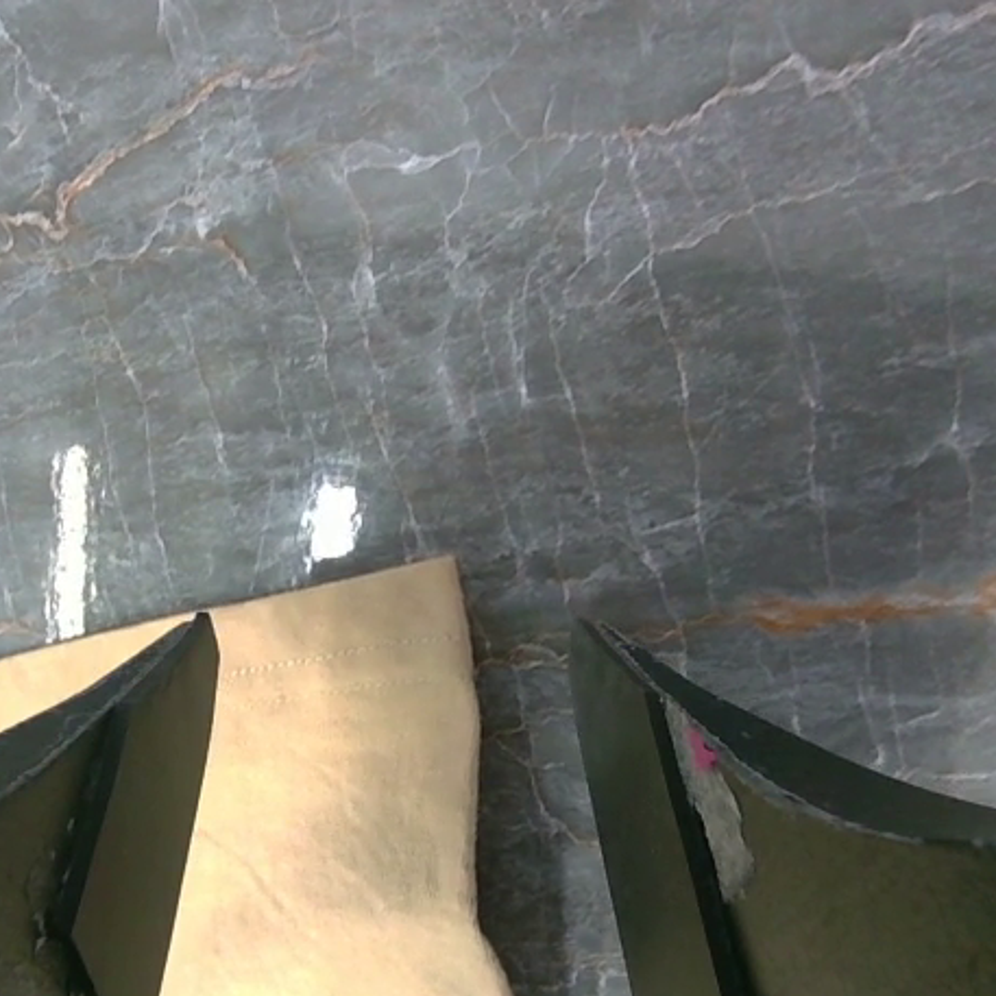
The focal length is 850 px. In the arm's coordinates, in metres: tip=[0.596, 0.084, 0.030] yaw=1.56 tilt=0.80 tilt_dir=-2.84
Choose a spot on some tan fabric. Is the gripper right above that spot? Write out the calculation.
Tan fabric: at (345, 744)
Where the gripper would land: (407, 632)
Offset right in the picture ≈ -0.014 m
Offset up in the picture ≈ -0.024 m
Picture right, in the arm's axes = (cos(yaw), sin(yaw)) = (cos(1.56), sin(1.56)) = (0.011, 1.000)
Picture up, in the arm's axes = (-sin(yaw), cos(yaw)) = (-1.000, 0.011)
Move = offset right × picture right + offset up × picture up = -0.014 × (0.011, 1.000) + (-0.024) × (-1.000, 0.011) = (0.024, -0.014) m
Goal = tip + move = (0.596, 0.084) + (0.024, -0.014) = (0.620, 0.070) m
Length of the move = √(0.024² + (-0.014)²) = 0.028 m
Lined up (within 0.02 m)? 0.028 ≥ 0.02, so no
